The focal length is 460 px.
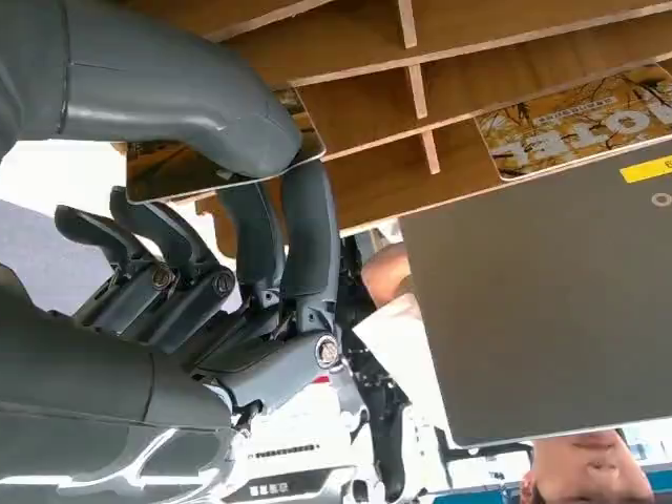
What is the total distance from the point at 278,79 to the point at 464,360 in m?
0.200

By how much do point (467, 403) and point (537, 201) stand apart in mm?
141

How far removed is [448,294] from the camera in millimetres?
293

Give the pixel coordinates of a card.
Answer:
(206,170)

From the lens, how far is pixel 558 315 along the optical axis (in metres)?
0.270

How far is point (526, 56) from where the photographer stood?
15.7 cm

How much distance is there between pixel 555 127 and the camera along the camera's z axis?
14.1cm

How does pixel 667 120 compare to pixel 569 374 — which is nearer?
pixel 667 120

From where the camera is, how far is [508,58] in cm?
15.8

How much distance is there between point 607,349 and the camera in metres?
0.254

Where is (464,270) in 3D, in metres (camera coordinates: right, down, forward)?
(0.081, 0.012, 0.298)

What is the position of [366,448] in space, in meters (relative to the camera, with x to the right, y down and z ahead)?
(0.119, 0.781, 1.806)

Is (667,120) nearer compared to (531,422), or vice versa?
(667,120)

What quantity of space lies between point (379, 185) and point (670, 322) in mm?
184

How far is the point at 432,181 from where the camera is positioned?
0.180 m

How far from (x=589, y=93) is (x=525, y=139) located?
0.025 m

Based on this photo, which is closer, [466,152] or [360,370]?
[466,152]

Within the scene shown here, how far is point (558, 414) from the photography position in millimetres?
245
